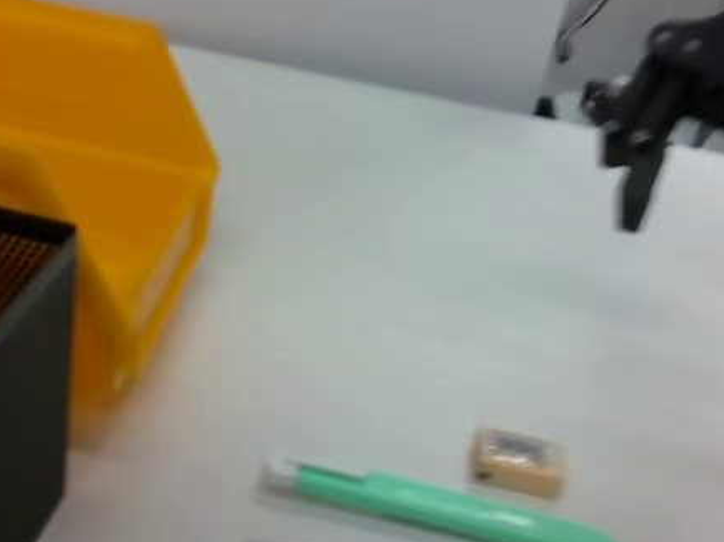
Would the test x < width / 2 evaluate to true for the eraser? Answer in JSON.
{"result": "no"}
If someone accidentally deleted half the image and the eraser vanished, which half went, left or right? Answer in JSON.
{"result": "right"}
